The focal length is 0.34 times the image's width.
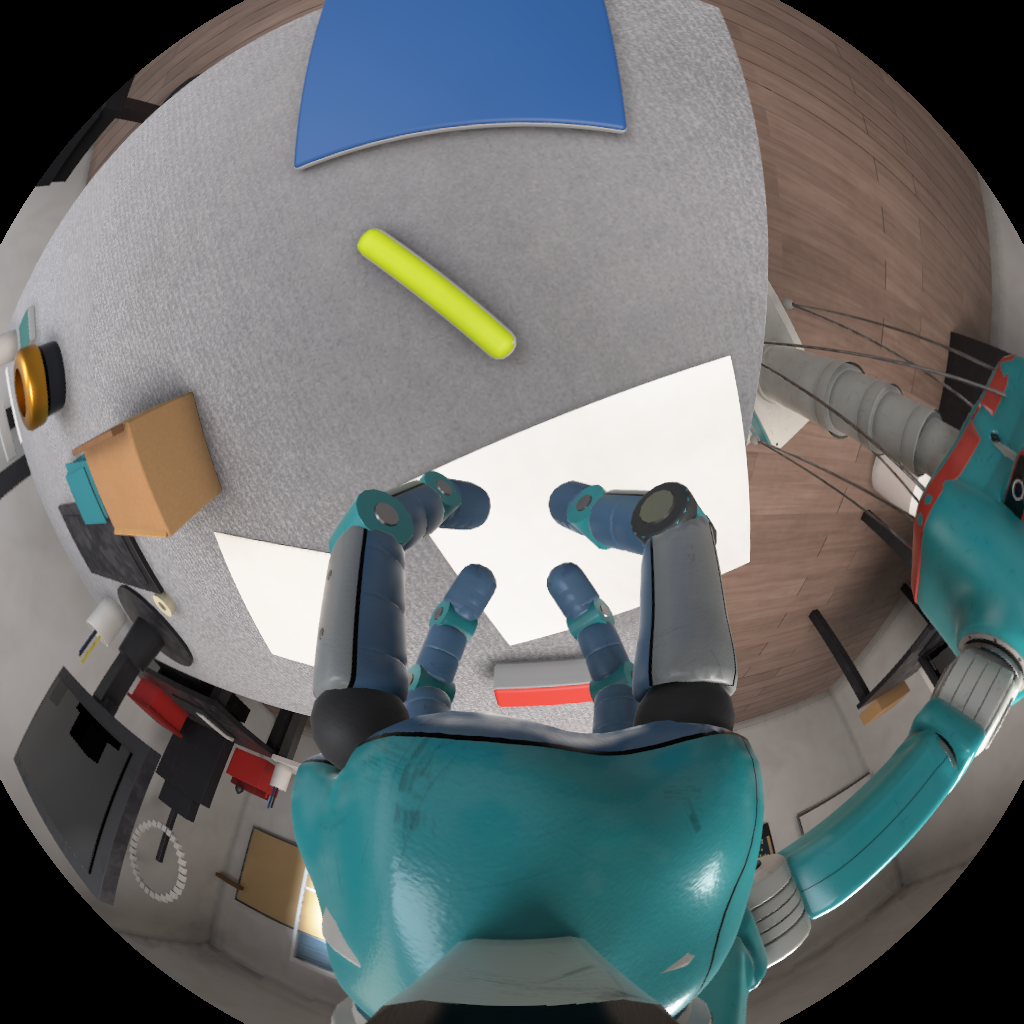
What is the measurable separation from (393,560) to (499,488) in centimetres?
28.4

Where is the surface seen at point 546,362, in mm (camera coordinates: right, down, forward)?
(30, -130, 283)

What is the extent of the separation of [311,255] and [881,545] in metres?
2.822

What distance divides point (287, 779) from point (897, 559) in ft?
13.328

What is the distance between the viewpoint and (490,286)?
0.248m

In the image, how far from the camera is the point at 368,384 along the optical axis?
0.957 ft

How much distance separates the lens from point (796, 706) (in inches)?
93.15

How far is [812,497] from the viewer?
1.165m

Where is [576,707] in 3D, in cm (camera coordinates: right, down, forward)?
(12.4, 37.5, 58.8)

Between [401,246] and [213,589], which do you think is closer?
[401,246]

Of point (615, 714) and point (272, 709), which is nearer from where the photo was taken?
point (615, 714)

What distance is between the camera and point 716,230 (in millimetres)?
203

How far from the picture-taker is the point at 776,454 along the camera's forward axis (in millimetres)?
1074

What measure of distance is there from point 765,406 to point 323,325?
3.345 feet

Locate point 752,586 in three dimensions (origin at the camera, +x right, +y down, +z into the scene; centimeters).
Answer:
(121.1, 37.5, 143.6)

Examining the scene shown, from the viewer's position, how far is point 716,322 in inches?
9.90

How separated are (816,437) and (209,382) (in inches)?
69.84

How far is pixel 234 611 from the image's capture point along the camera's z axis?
1.585 feet

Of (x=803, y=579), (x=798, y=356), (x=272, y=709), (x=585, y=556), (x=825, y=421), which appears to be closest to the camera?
(x=585, y=556)

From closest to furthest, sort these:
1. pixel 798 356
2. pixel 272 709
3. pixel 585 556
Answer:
pixel 585 556, pixel 798 356, pixel 272 709

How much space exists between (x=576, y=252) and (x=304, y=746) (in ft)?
12.460

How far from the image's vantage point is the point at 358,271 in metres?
0.235

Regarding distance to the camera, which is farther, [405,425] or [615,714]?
[405,425]
